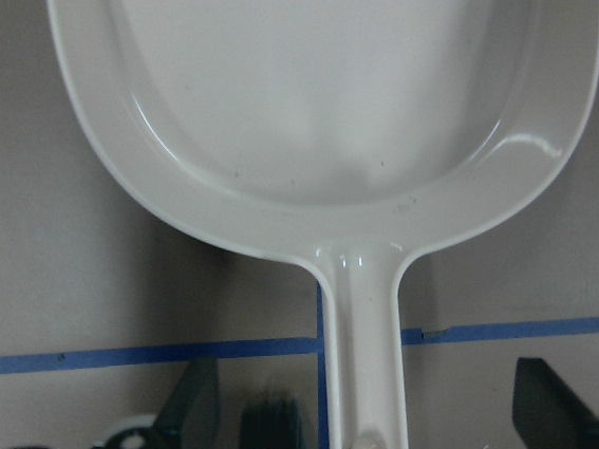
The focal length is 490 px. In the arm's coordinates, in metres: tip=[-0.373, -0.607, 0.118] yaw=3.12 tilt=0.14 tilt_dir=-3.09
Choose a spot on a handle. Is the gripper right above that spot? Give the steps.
Handle: at (364, 367)
Spot straight below the gripper: (348, 332)
Gap right in the image ≈ 0.006 m
Gap up in the image ≈ -0.015 m
Image right, in the arm's axes = (cos(yaw), sin(yaw)) = (cos(3.12), sin(3.12)) = (-1.000, 0.022)
Image up, in the arm's axes = (-sin(yaw), cos(yaw)) = (-0.022, -1.000)
Move = gap right × image right + gap up × image up = 0.006 × (-1.000, 0.022) + (-0.015) × (-0.022, -1.000) = (-0.006, 0.015) m
New position = tip + move = (-0.373, -0.607) + (-0.006, 0.015) = (-0.379, -0.592) m
Distance to move = √((-0.006)² + 0.015²) = 0.016 m
Lined up (within 0.02 m)? 0.016 < 0.02, so yes
